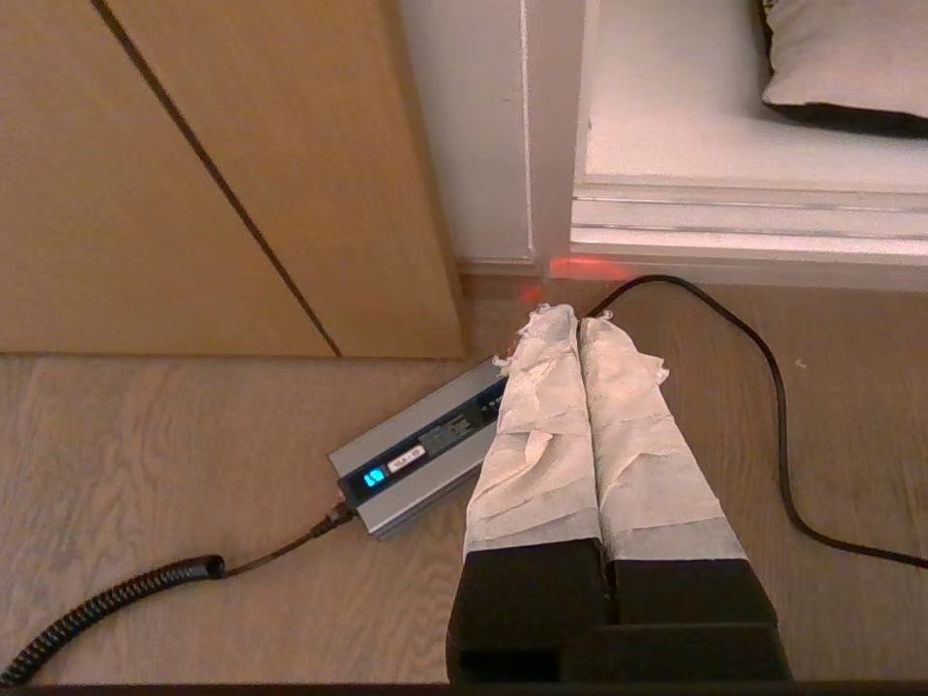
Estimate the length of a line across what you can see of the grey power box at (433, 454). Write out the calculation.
True size ≈ 10.5 cm
Edge pixels: (406, 409), (453, 487)
Size in pixels = √((453 − 406)² + (487 − 409)²) = 91 px
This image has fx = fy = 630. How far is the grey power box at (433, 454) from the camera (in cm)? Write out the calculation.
Distance = focal length × true size / size in pixels = 630 × 10.5 / 91 = 72.7 cm
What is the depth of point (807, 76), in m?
0.738
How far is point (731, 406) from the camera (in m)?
0.761
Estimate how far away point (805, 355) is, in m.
0.786
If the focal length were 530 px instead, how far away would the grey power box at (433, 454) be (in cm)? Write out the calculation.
Distance = focal length × true size / size in pixels = 530 × 10.5 / 91 = 61.2 cm
